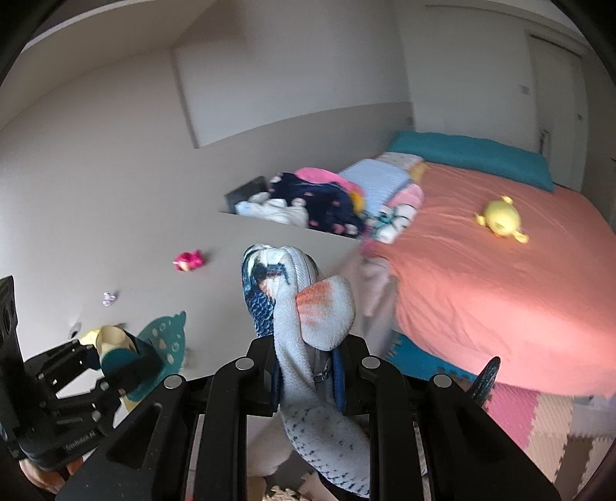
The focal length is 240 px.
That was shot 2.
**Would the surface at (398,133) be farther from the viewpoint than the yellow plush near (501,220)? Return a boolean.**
true

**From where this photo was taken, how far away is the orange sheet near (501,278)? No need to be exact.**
about 60 cm

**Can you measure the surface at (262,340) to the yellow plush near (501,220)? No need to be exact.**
about 104 cm

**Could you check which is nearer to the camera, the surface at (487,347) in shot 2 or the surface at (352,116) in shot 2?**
the surface at (487,347) in shot 2

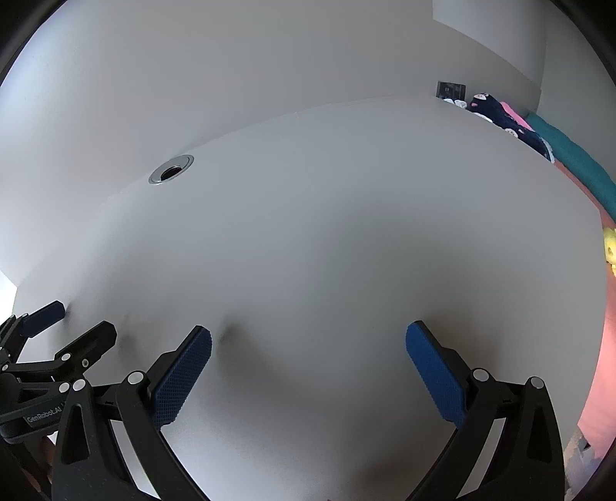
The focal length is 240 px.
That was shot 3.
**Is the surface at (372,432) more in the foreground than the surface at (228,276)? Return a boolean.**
true

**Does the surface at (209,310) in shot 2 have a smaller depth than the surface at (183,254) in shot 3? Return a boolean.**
false

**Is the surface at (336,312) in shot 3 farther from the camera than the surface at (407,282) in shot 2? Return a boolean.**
false

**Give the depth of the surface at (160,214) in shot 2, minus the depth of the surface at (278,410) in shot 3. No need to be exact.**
47 cm

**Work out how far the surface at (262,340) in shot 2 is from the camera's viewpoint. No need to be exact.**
about 9 cm

